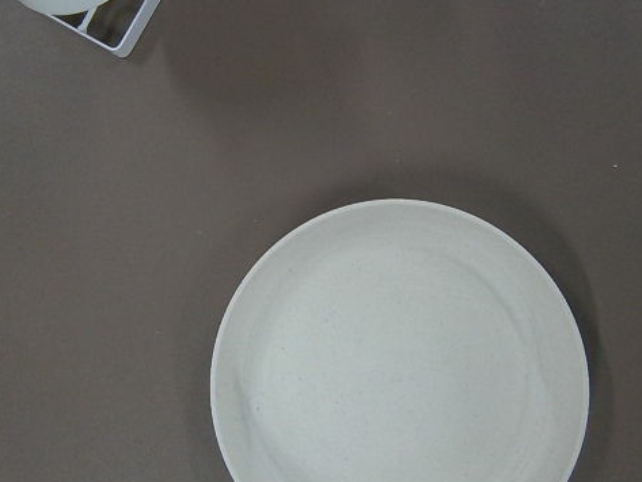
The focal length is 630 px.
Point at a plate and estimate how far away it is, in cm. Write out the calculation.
Pixel: (399, 369)
Edge pixels: (212, 365), (585, 365)
Size in the image = 585 - 212 = 373 px
Real size ≈ 20.1 cm
Distance = focal length × real size / size in the image = 630 × 20.1 / 373 = 33.9 cm
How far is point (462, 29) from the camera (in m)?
0.374
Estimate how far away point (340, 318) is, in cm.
36.3
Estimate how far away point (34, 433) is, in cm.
36.9
